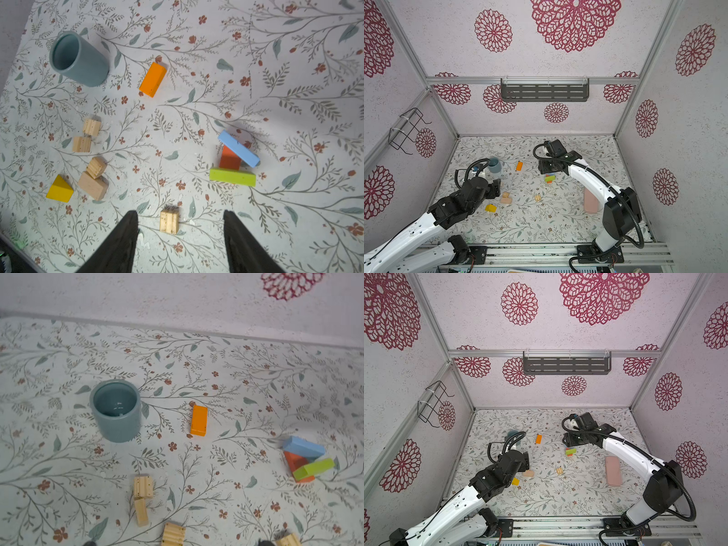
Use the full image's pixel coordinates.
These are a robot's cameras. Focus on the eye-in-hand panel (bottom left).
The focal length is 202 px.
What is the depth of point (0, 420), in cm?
34.7
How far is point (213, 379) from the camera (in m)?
0.468
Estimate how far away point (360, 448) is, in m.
0.429
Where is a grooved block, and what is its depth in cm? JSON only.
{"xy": [173, 536], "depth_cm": 28.2}
